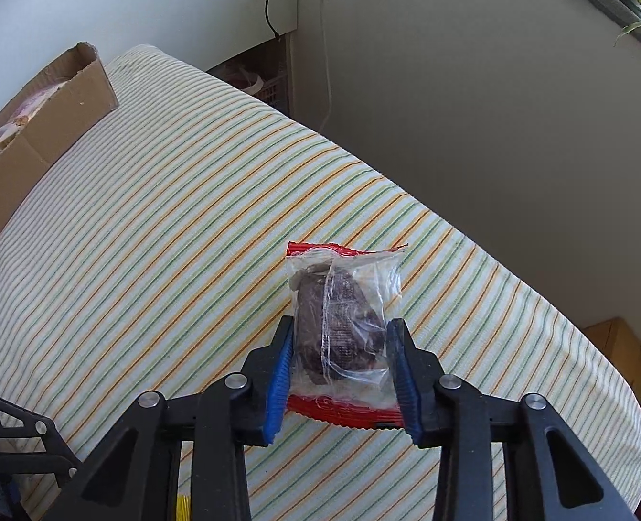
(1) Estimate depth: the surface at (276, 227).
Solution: About 16.5 centimetres.
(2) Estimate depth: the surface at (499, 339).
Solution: About 13.7 centimetres.
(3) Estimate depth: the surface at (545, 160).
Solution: About 32.8 centimetres.
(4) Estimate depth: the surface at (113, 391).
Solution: About 12.6 centimetres.
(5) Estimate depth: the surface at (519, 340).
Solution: About 13.6 centimetres.
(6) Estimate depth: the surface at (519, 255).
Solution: About 48.8 centimetres.
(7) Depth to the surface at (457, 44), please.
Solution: About 29.7 centimetres.
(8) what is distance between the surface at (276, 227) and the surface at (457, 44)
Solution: About 37.9 centimetres.
